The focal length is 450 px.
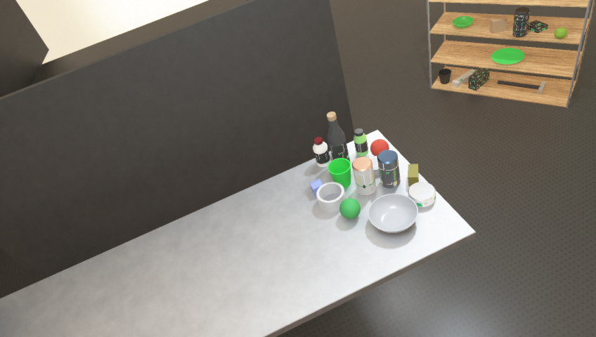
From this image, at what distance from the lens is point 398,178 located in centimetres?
147.2

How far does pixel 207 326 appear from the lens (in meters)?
1.271

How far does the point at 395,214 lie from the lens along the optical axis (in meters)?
1.401

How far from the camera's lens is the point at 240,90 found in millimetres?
1736

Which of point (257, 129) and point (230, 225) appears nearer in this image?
point (230, 225)

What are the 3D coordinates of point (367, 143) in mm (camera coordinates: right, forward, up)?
(251, 1616, 90)

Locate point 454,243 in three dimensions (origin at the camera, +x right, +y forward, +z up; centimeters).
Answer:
(45.1, 128.9, -21.8)

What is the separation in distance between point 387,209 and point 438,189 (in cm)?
114.1

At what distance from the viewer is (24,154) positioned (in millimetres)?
1573

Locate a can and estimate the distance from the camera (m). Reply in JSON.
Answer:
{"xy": [364, 175], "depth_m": 1.424}

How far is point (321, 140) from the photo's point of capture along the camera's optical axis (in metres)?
1.576

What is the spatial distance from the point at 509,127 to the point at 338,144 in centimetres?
161.3

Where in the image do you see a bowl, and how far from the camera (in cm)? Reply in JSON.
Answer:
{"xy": [393, 213], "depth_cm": 140.7}

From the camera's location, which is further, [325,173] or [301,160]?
[301,160]

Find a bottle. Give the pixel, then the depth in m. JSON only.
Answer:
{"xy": [360, 142], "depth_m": 1.593}

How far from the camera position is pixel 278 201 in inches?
61.59

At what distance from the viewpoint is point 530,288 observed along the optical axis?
193.2 centimetres

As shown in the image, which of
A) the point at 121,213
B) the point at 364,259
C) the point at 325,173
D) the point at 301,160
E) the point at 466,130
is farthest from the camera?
the point at 466,130

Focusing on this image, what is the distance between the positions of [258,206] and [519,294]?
1.223 m

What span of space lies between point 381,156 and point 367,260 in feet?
1.112
